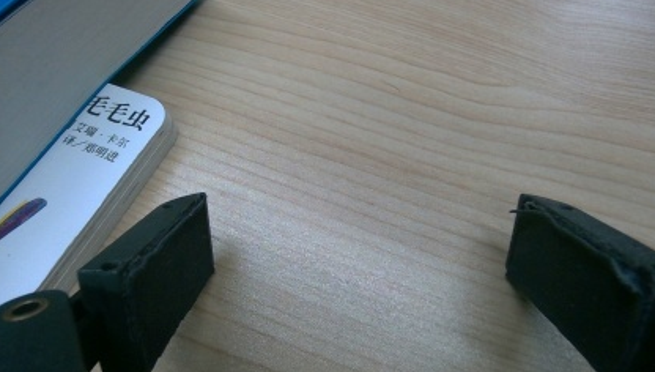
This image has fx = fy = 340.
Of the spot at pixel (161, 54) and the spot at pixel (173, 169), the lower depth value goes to the spot at pixel (173, 169).
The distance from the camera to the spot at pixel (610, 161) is 11.5 centimetres.
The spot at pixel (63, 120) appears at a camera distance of 10.8 centimetres.
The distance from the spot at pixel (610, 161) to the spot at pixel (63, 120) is 18.0 centimetres.
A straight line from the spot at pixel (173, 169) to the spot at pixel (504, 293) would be 11.0 centimetres long.
